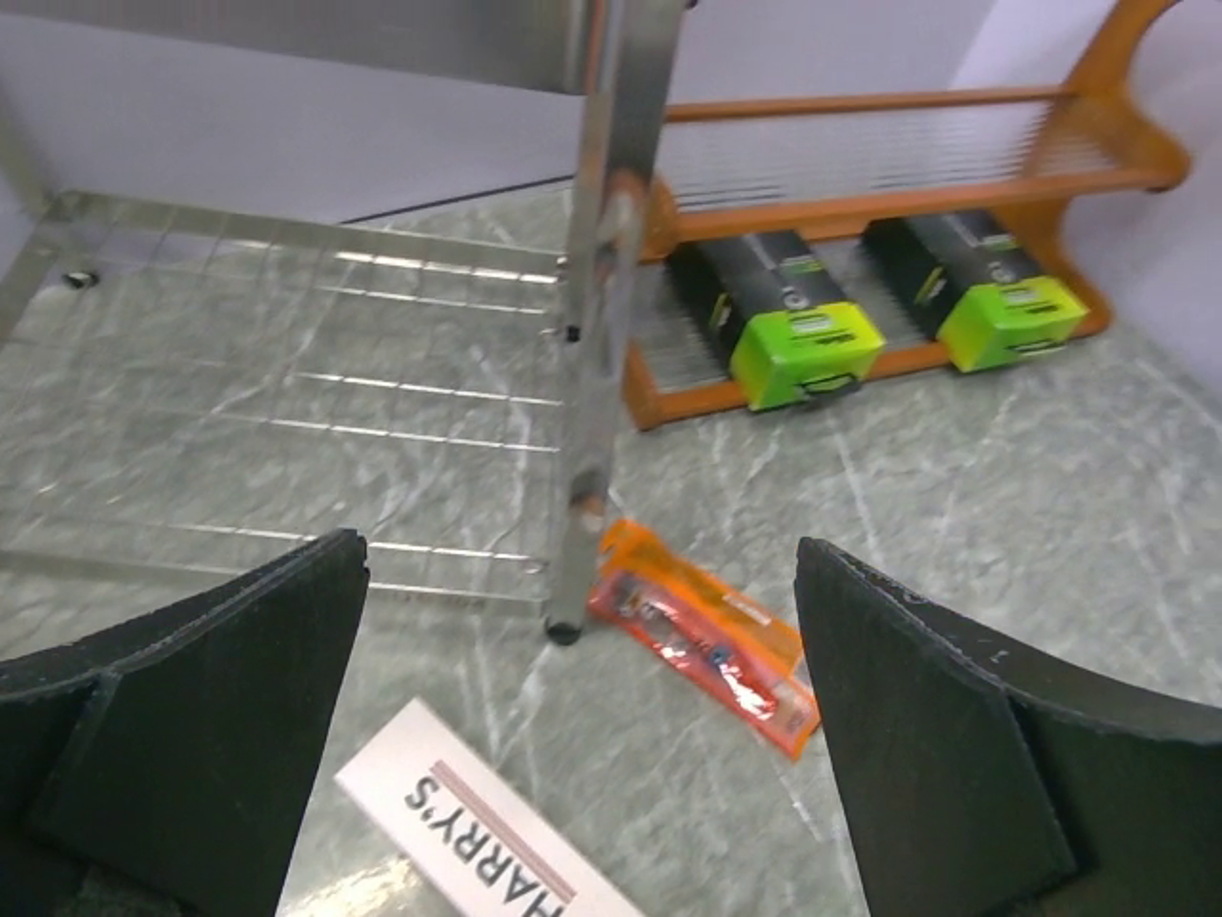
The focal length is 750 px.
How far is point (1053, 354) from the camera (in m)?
0.709
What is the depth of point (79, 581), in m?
0.448
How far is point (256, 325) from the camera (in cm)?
58.1
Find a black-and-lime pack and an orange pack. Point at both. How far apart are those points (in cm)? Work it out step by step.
Black-and-lime pack: at (787, 333), depth ≈ 55.2 cm
Orange pack: at (697, 621), depth ≈ 47.0 cm
Offset across the image ≈ 21.0 cm
Depth offset = 55.2 − 47.0 = 8.2 cm
Straight-line distance = √(offset across the image² + depth offset²) = √(21.0² + 8.2²) = 22.5 cm
